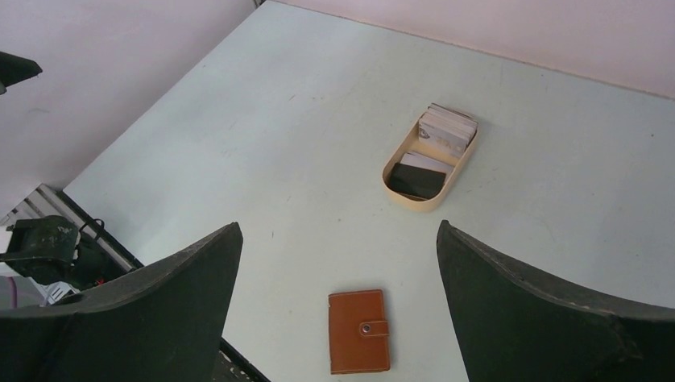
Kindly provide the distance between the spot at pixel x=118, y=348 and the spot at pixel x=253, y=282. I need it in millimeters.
507 mm.
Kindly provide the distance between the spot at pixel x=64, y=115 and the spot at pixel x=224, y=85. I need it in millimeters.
342 mm.
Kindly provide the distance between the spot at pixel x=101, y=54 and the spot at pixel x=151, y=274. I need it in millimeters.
880 mm.
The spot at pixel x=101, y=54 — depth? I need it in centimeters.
76.1 cm.
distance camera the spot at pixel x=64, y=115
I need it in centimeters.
75.3 cm.
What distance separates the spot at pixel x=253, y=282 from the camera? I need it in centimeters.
55.2 cm.
